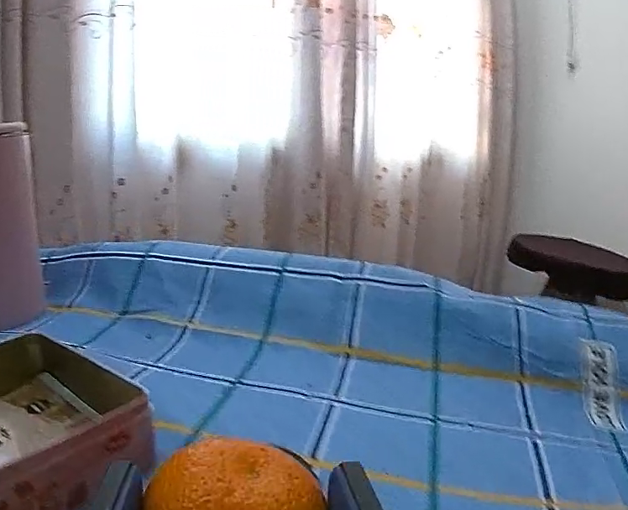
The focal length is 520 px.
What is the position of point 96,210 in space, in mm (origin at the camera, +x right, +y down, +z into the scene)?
(-503, -115, 1137)

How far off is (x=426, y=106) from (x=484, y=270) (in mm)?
874

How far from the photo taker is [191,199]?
4.470 ft

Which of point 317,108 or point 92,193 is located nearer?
point 92,193

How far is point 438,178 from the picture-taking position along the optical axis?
2.150 m

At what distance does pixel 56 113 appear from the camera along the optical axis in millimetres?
1024

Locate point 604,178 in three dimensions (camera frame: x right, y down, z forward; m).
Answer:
(1.421, -0.422, 2.213)

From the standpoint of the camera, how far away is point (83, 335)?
0.453 meters

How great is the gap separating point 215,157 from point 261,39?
383 mm

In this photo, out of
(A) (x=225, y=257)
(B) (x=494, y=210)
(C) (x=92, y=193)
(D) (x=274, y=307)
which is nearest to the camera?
(D) (x=274, y=307)

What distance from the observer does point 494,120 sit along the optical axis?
230.4cm

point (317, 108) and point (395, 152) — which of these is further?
point (395, 152)

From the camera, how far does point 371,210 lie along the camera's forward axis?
1833 millimetres

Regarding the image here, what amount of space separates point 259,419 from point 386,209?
1.598 metres

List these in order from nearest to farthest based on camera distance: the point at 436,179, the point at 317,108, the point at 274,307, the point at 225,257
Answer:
the point at 274,307, the point at 225,257, the point at 317,108, the point at 436,179

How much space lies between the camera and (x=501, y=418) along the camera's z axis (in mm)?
362

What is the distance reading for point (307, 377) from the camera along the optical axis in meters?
0.405

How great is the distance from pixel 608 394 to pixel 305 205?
122.8 centimetres

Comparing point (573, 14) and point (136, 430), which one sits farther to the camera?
point (573, 14)

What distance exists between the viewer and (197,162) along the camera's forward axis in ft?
4.448

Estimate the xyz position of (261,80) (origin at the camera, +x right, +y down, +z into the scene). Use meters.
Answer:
(-0.136, -0.511, 1.433)

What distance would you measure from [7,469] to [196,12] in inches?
50.42

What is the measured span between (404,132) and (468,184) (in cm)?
48.0
